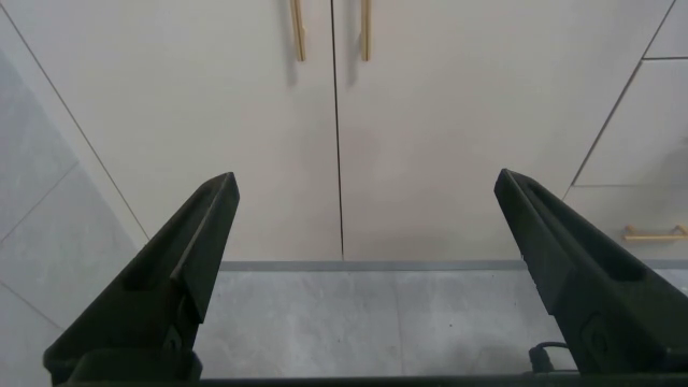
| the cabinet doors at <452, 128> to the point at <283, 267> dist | 566 mm |
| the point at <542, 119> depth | 519 mm |
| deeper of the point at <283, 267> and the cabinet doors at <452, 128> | The point at <283, 267> |
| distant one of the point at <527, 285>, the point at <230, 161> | The point at <527, 285> |
